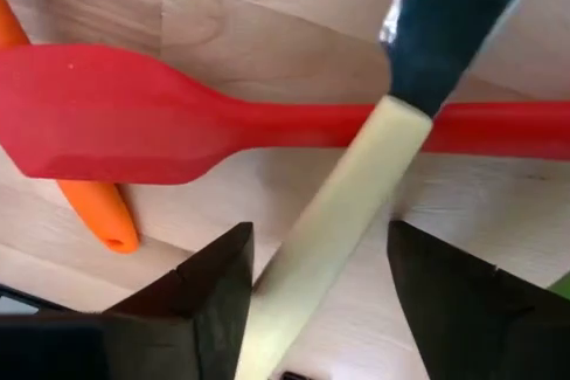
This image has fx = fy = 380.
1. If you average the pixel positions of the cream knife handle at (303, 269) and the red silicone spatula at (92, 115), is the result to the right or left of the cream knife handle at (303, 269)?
left
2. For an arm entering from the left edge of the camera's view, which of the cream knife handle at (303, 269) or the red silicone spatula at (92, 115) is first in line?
the red silicone spatula
